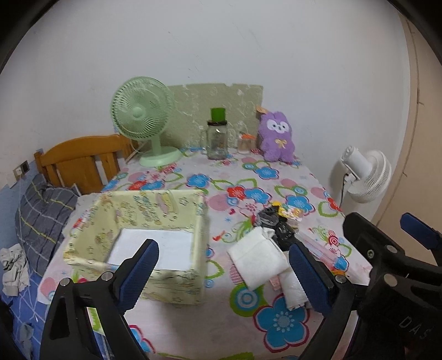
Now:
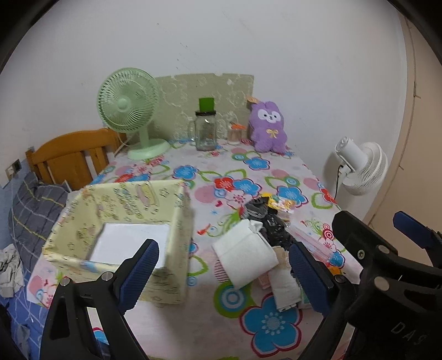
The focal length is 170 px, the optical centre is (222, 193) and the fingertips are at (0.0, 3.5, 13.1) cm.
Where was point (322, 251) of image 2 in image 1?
[328, 256]
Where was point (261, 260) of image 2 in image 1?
[273, 264]
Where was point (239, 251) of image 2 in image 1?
[253, 256]
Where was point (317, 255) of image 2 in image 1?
[323, 260]
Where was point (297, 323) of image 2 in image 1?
[305, 321]
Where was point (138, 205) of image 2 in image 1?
[157, 212]
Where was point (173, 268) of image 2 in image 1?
[199, 270]
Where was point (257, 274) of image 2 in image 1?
[269, 277]
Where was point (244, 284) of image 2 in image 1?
[257, 286]
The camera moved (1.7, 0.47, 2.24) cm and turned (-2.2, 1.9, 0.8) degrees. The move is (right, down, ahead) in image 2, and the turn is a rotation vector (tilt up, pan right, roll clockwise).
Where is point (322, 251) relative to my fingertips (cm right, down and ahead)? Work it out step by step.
Same point in image 1: (328, 256)
Lens distortion: too large to triangulate
Depth ≈ 24.3 cm
Right of the camera ≈ 17.0 cm
Down from the camera ≈ 9.8 cm
Offset = (right, down, depth) - fingertips = (17.0, 9.8, 24.3) - (0.0, 3.5, 13.1) = (17.0, 6.3, 11.2) cm
If I closed now, would that point be between the fingertips? no
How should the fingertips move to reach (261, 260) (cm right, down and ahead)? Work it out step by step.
Same point in image 1: (273, 264)
Lens distortion: small
Corrected for the turn = (273, 264) rotated by (2.2, -1.9, -0.8) degrees = (267, 255)
Parallax in x = 267 - 261 = 6 px, too small to triangulate
Depth ≈ 21.2 cm
Right of the camera ≈ 5.1 cm
Down from the camera ≈ 8.9 cm
Offset = (right, down, depth) - fingertips = (5.1, 8.9, 21.2) - (0.0, 3.5, 13.1) = (5.1, 5.4, 8.1) cm
If I closed now, would that point be between the fingertips? no
